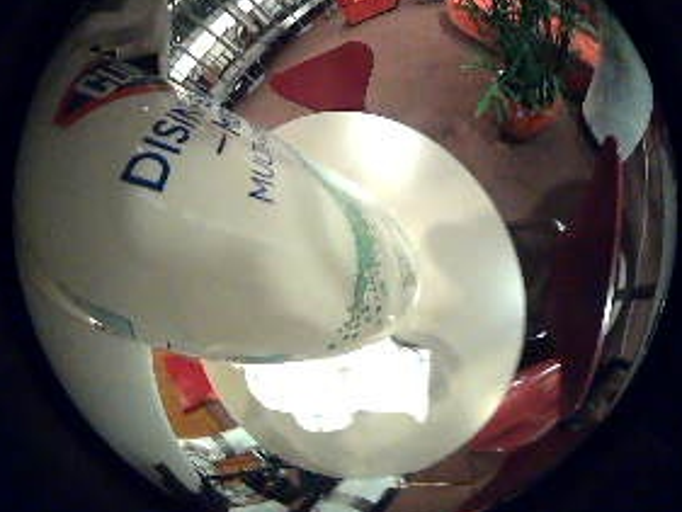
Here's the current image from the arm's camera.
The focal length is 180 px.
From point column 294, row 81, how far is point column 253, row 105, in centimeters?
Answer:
~312.4 centimeters.
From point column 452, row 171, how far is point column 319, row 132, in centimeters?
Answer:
~31.7 centimeters.
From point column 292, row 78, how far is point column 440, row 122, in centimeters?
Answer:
~104.2 centimeters.
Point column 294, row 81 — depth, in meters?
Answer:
~0.570 meters.
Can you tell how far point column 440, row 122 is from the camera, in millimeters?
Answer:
~955 millimeters.
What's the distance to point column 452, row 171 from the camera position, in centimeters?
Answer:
~22.3 centimeters.
